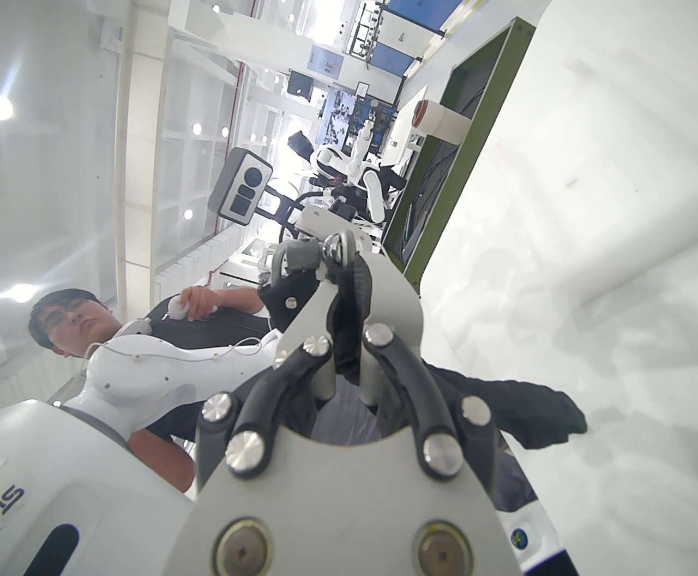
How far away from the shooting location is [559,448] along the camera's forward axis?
0.738 feet

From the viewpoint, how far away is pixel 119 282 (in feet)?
15.165

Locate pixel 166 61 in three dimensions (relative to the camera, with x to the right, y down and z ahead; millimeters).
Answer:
(-2692, -3195, 3635)

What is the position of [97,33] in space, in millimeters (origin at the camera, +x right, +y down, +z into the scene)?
(-3456, -3369, 3134)

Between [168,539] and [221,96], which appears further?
[221,96]

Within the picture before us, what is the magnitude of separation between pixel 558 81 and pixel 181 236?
6.791 m

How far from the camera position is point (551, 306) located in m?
0.278

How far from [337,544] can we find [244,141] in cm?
786.8

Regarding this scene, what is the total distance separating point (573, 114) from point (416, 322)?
38.6 cm

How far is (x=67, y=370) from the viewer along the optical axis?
344.7 centimetres

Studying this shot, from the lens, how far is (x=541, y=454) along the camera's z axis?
0.781ft

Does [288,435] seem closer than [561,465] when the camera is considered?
Yes

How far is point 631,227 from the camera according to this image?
181mm

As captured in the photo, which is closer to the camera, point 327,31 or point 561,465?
point 561,465

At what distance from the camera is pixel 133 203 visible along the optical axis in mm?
4282

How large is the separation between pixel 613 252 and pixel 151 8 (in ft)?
18.966

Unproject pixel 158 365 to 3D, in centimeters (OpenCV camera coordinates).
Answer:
(-28.3, 13.4, 38.2)

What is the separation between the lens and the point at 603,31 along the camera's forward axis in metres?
0.279

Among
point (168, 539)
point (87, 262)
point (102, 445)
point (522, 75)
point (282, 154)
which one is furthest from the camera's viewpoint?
point (282, 154)

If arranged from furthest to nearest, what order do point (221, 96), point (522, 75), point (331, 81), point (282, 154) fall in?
point (282, 154)
point (221, 96)
point (331, 81)
point (522, 75)

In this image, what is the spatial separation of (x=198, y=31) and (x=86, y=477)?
5.747 m

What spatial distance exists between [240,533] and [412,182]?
101.4 cm

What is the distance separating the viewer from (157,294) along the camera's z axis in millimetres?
5222
